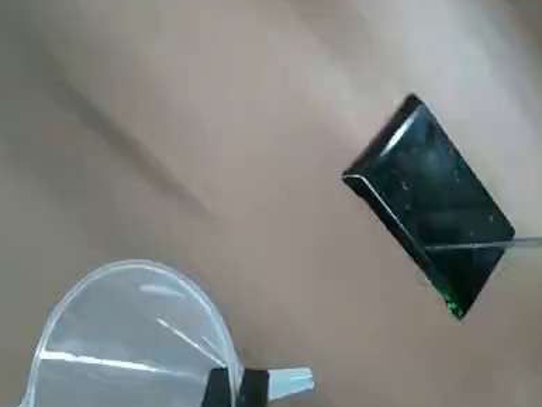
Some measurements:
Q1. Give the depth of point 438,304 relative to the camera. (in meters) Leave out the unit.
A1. 0.574

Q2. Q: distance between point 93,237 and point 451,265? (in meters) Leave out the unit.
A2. 0.363

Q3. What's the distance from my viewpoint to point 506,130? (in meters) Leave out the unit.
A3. 0.653

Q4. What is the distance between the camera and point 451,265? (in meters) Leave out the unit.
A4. 0.572

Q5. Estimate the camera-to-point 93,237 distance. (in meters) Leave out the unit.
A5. 0.414

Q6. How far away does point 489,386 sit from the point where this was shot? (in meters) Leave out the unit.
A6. 0.599

